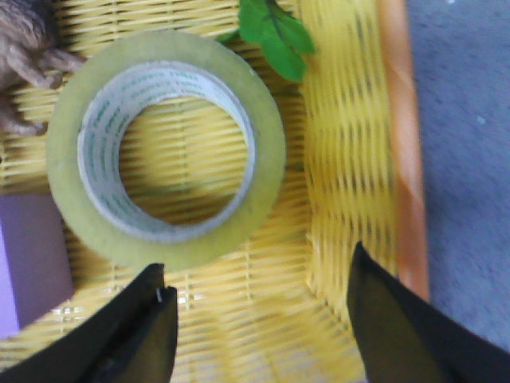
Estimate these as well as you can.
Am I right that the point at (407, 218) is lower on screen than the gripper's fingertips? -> No.
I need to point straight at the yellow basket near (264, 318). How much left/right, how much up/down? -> 0 cm to the right, 8 cm down.
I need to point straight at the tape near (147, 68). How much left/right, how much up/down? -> 5 cm to the left, 6 cm up.
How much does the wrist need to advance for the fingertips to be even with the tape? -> 10 cm.
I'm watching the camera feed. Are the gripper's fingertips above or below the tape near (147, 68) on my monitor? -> Below.
